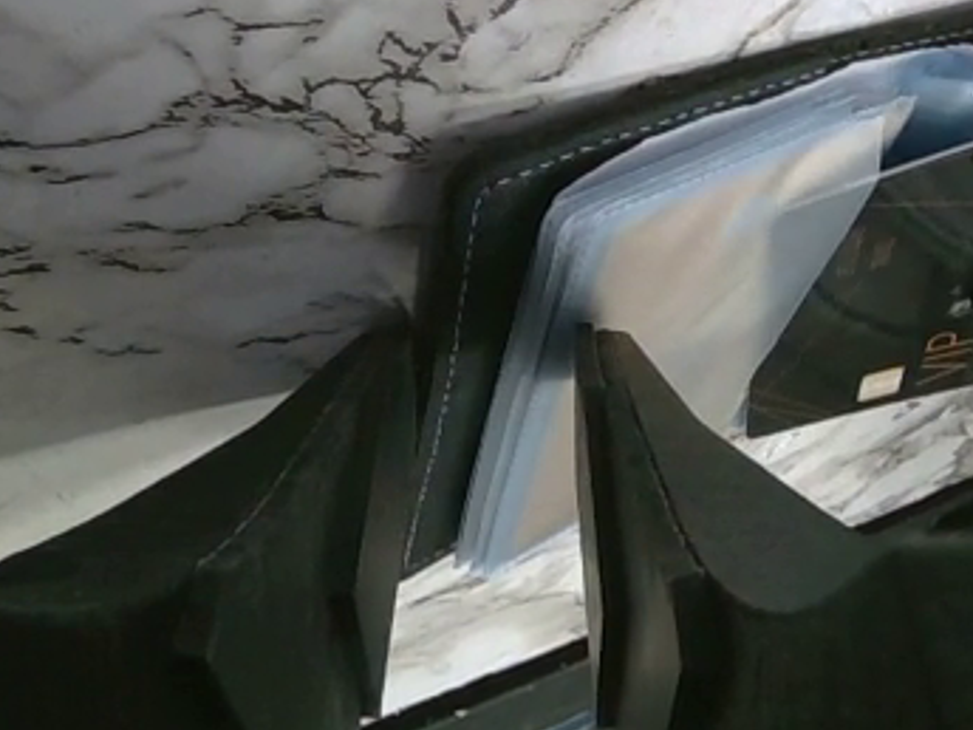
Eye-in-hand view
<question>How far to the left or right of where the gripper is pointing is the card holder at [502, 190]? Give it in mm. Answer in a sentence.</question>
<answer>Measured left/right from the fingertips, the card holder at [502, 190] sits 3 millimeters right.</answer>
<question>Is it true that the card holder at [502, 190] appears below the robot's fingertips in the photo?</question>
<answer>No.</answer>
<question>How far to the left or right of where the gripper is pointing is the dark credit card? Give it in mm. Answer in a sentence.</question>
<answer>Measured left/right from the fingertips, the dark credit card sits 69 millimeters right.</answer>
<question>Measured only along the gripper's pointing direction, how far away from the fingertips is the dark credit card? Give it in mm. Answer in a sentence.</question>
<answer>The axial distance from the jaws to the dark credit card is 31 millimeters.</answer>
